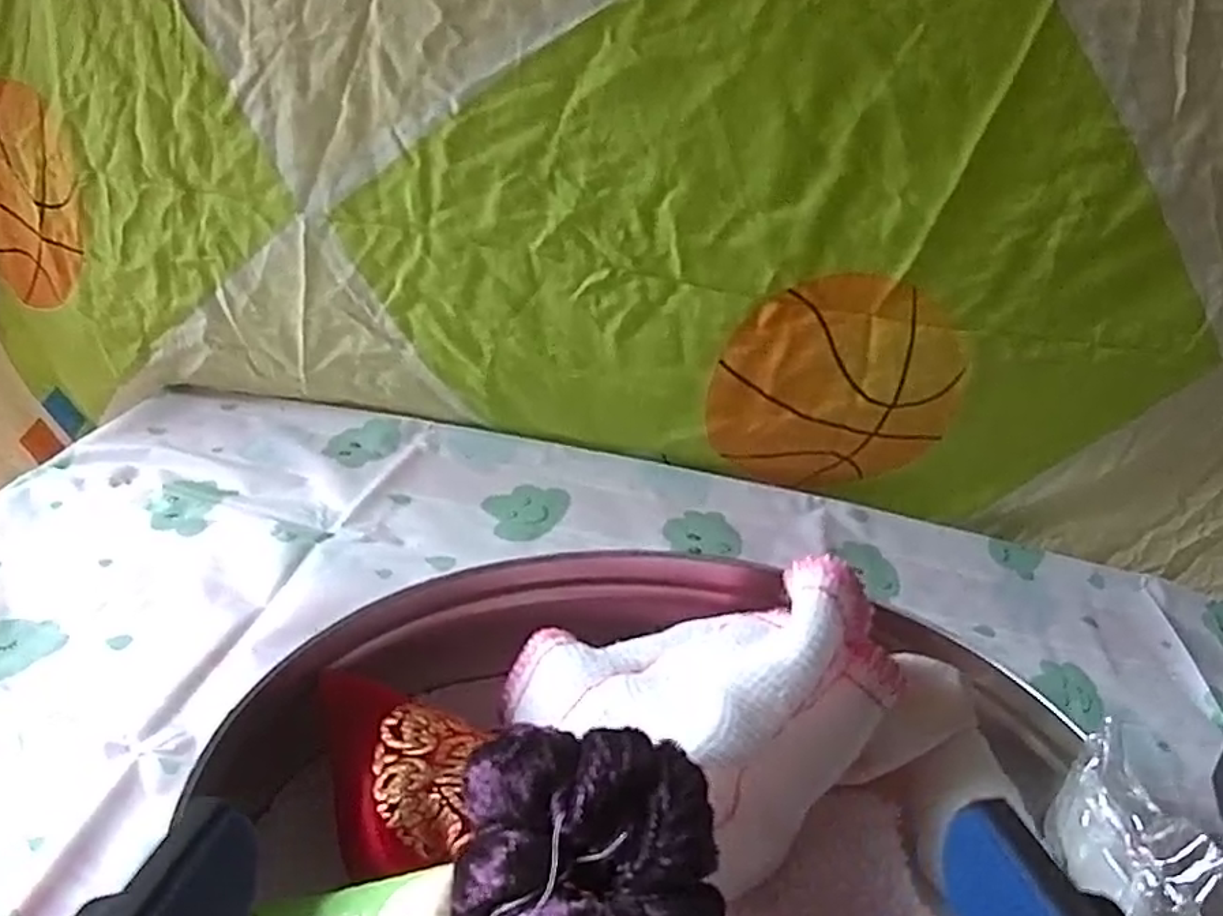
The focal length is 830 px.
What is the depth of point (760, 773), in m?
0.193
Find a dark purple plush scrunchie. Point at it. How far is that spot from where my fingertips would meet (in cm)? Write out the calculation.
Where the fingertips would meet: pixel (594, 786), depth: about 13.1 cm
Dark purple plush scrunchie: pixel (586, 889), depth: about 15.2 cm
Forward = object depth - fingertip depth = 15.2 - 13.1 = 2.1 cm
Right of the fingertips: about -0.2 cm
Down from the fingertips: about 2.7 cm
Straight-line distance = sqrt(forward^2 + right^2 + down^2) = sqrt(2.1^2 + (-0.2)^2 + 2.7^2) = 3.4 cm
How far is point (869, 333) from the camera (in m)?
0.428
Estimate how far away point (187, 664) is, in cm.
30.2
